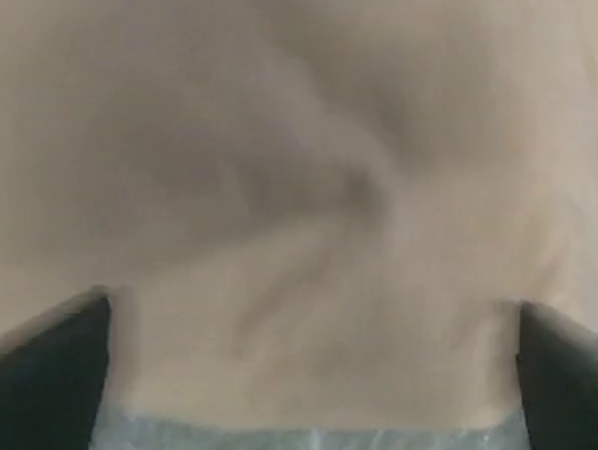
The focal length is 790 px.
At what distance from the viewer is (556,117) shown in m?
0.191

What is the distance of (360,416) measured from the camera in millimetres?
205

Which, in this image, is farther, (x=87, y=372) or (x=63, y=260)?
(x=63, y=260)

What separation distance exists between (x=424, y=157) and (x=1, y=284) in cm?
10.4

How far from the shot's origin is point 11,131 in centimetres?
18.1

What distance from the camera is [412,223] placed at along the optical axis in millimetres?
192

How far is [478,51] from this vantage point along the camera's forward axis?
18.5cm

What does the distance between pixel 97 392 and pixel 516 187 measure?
0.357 feet

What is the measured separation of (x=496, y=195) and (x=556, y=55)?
3.8 cm

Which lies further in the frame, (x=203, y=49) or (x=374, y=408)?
(x=374, y=408)

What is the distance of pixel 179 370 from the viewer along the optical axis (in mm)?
200

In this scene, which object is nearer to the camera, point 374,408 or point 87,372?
point 87,372

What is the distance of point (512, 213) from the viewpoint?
19.3 centimetres

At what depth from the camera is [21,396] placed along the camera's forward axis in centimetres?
11.1

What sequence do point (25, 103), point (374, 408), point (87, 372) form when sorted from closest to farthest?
point (87, 372) → point (25, 103) → point (374, 408)

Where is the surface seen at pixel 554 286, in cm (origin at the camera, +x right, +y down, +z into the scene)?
(6.6, 1.6, 19.9)

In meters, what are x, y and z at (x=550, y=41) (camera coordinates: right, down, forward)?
(0.062, -0.045, 0.191)

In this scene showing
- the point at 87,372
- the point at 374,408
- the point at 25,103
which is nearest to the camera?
the point at 87,372

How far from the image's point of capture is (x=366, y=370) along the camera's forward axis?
201 mm

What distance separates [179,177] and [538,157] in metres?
0.087

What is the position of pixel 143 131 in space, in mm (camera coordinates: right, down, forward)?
(-36, -22, 184)

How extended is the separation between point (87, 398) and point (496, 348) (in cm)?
10.7
